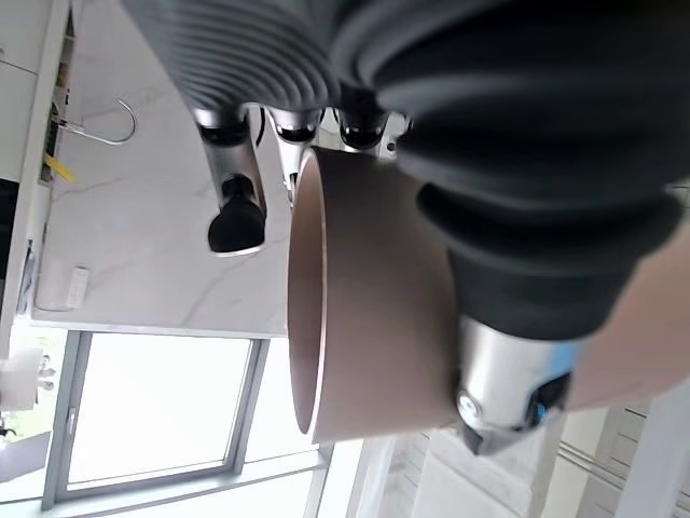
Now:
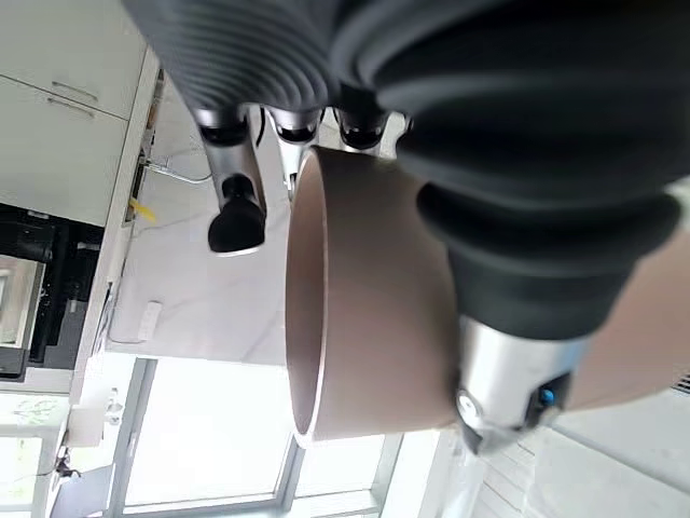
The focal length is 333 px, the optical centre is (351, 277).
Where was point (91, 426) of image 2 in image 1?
[23, 390]
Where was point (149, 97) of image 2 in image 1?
[57, 52]
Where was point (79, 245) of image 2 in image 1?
out of view
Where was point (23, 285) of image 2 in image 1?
out of view
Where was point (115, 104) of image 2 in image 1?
[25, 59]
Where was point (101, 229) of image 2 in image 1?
[16, 184]
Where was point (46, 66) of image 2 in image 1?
out of view
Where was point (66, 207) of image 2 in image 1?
out of view
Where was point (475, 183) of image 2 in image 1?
on the gripper
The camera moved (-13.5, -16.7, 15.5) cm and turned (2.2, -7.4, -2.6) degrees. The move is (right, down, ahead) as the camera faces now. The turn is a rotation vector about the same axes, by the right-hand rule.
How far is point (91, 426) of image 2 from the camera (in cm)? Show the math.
Match in image 1: (23, 390)
Lens distortion: small
Corrected for the turn = (23, 390) rotated by (-2.2, 7.4, 2.6) degrees = (91, 379)
Disparity in y = 379 - 426 = -47 px
Pixels from centre = 379 - 277 = 102 px
Depth = (focal length * move down - pixels from centre * move ahead) / disparity = (333 * (-16.7) - 102 * 15.5) / (-47) = (-5561.1 - 1581) / (-47) = -7142.1 / (-47) = 152.0 cm
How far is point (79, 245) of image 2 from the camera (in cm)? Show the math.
Match in image 1: out of view, so can't triangulate
Estimated depth: about 119.8 cm
